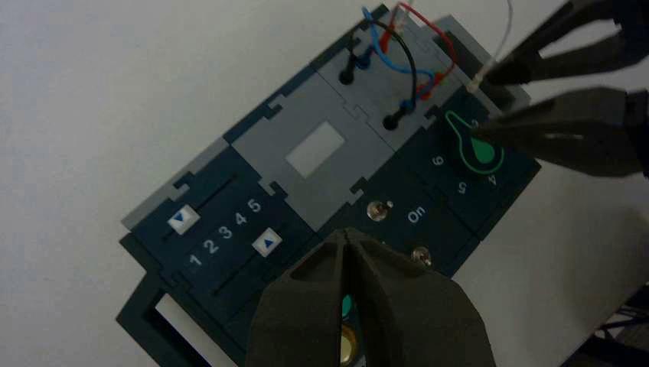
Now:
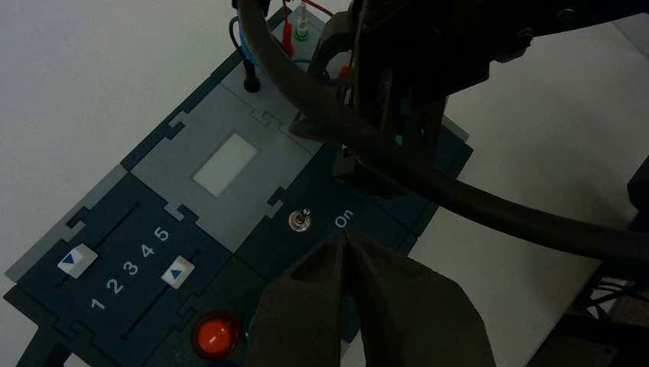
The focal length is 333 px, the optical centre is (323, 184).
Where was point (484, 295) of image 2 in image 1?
[521, 303]
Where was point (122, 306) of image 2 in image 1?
[216, 265]
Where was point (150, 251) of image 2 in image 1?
[243, 220]
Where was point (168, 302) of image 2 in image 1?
[255, 268]
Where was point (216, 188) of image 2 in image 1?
[305, 170]
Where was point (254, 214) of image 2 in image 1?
[337, 199]
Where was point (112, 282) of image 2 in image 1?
[208, 242]
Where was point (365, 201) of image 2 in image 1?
[437, 201]
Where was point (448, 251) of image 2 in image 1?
[493, 257]
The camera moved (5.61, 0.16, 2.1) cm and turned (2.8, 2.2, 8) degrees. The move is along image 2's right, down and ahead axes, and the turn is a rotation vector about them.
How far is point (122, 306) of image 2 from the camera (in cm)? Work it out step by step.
In image 1: (216, 265)
Lens distortion: small
Corrected for the turn = (216, 265) rotated by (-2.8, -2.2, -8) degrees = (214, 299)
Disparity in x = 214 - 122 = 92 px
Pixels from centre = 214 - 323 = -109 px
Depth = (focal length × move right - pixels from centre × move ahead) / disparity = (333 × 5.61 - (-109) × 2.1) / 92 = (1868.13 - (-228.9)) / 92 = 2097.03 / 92 = 22.8 cm
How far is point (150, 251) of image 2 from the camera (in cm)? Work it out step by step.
In image 1: (243, 220)
Lens distortion: small
Corrected for the turn = (243, 220) rotated by (-2.8, -2.2, -8) degrees = (236, 249)
Disparity in x = 236 - 150 = 86 px
Pixels from centre = 236 - 323 = -87 px
Depth = (focal length × move right - pixels from centre × move ahead) / disparity = (333 × 5.61 - (-87) × 2.1) / 86 = (1868.13 - (-182.7)) / 86 = 2050.83 / 86 = 23.8 cm
